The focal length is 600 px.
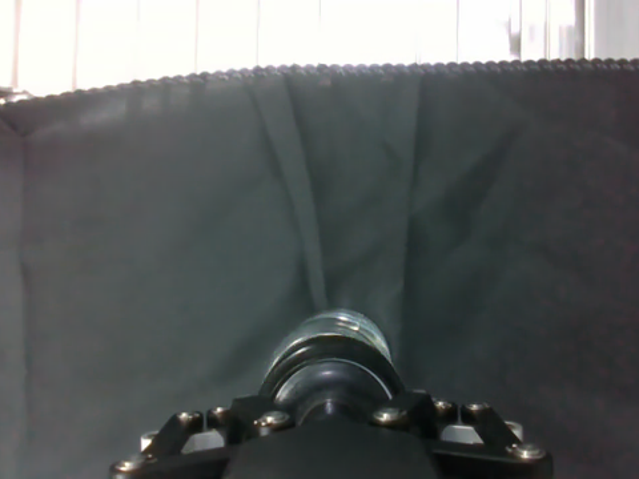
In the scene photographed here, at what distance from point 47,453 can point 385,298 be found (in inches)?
8.99

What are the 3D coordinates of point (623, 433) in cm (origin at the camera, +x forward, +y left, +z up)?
(35.6, -18.2, -11.6)

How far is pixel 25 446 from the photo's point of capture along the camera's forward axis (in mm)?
380

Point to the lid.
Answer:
[328,377]

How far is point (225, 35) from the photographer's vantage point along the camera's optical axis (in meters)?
0.380

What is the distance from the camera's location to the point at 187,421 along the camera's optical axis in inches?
5.67

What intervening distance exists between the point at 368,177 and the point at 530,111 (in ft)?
0.353

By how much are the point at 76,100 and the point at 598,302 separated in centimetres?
34.4

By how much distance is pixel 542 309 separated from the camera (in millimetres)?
361

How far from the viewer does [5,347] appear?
0.382 m

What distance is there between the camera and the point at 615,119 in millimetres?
361

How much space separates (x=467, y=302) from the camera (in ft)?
1.197

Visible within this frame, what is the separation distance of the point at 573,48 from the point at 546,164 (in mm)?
74

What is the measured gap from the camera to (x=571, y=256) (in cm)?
36.1

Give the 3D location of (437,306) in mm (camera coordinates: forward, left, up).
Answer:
(366, -72, -41)
